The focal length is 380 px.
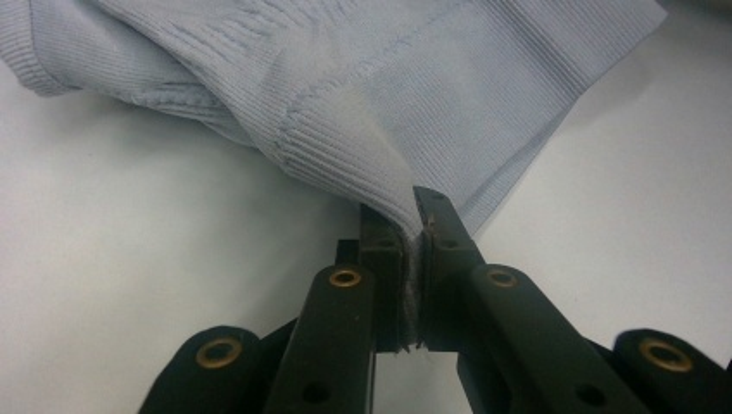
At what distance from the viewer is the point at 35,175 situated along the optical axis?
130mm

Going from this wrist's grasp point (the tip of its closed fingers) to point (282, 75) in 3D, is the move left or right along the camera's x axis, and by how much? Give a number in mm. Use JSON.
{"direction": "left", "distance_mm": 32}

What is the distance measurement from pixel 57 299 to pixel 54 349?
0.59 inches

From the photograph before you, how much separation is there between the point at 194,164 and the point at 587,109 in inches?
6.14

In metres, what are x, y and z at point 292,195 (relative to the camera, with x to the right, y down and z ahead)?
(-0.023, -0.003, 0.121)

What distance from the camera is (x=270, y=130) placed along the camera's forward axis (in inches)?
3.61

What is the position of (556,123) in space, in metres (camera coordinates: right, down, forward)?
(0.076, -0.033, 0.146)

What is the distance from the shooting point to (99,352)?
0.360 feet

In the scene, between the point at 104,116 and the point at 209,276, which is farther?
the point at 104,116

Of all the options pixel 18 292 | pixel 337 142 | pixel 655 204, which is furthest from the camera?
pixel 655 204

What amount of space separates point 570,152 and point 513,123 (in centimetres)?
2.4

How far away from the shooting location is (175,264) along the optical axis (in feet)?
0.402

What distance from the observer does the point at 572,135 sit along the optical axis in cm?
14.3

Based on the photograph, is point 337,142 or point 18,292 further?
point 18,292

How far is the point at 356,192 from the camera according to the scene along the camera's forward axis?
91 mm

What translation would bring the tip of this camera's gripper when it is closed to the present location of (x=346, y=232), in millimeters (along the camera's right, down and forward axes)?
(-16, 1, 2)

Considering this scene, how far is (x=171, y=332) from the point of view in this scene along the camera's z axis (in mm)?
113

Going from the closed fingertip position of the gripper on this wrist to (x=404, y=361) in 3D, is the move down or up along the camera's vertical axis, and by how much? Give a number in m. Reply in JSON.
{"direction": "down", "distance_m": 0.041}

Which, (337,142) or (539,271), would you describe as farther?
(539,271)

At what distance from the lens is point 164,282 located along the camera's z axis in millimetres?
120

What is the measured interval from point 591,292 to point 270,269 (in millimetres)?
107

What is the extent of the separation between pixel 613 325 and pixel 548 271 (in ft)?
0.083

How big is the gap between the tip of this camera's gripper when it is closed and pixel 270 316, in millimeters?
49

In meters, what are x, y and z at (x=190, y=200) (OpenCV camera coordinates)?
(-0.061, -0.002, 0.132)

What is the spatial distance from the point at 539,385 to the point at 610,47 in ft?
0.508

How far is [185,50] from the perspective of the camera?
0.317ft

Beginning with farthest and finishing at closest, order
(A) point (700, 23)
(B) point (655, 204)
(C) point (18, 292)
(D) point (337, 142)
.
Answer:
(A) point (700, 23)
(B) point (655, 204)
(C) point (18, 292)
(D) point (337, 142)
